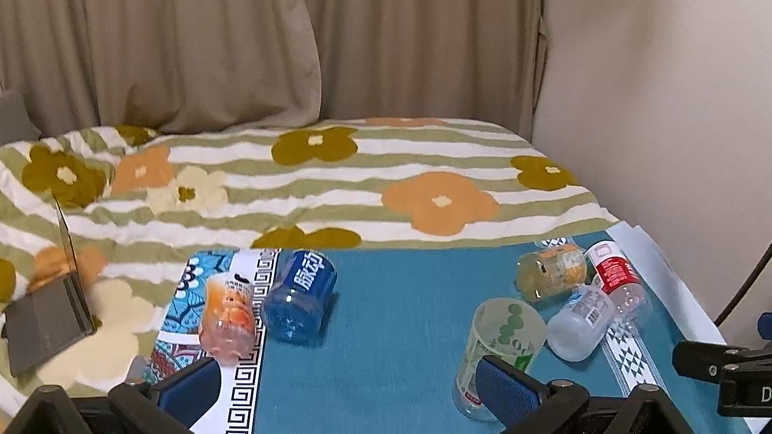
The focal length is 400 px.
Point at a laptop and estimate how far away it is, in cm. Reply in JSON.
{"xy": [50, 319], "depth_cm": 66.0}
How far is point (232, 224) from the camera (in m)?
0.916
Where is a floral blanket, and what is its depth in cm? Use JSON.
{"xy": [144, 199], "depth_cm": 100.9}
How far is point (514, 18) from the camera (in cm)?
120.0
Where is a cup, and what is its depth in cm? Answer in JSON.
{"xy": [508, 329], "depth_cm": 31.2}
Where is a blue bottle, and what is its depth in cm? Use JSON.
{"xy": [295, 303], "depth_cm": 38.6}
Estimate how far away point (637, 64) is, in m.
0.780
